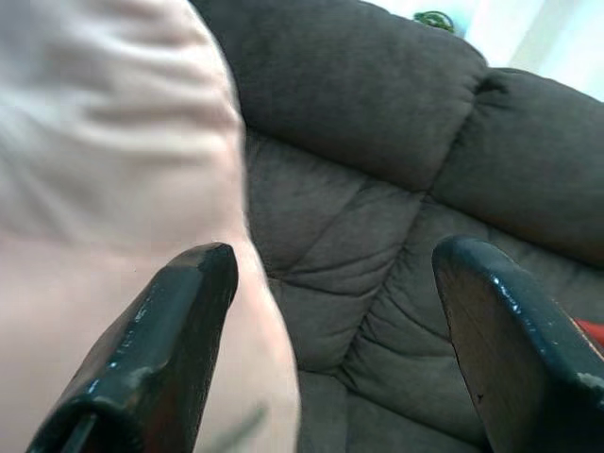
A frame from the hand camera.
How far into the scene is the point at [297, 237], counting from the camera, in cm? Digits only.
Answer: 54.9
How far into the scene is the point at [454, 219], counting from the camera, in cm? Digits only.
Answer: 55.6
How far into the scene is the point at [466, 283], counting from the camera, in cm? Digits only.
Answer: 8.1
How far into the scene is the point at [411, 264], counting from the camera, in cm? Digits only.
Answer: 56.3
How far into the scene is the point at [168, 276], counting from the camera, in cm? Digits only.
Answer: 7.3
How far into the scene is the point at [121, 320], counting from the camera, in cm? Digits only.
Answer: 6.5
